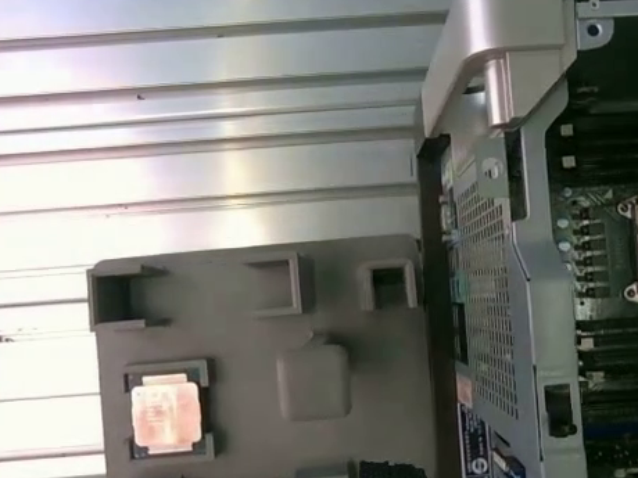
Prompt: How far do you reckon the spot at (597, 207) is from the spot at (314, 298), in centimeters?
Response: about 19.5 centimeters

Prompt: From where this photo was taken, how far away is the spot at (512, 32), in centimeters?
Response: about 21.0 centimeters

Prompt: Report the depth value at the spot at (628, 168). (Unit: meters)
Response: about 0.350 meters

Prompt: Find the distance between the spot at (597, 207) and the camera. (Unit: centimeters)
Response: about 34.8 centimeters

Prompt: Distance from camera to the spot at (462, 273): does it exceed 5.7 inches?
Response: yes

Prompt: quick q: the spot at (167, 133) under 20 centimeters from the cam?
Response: no

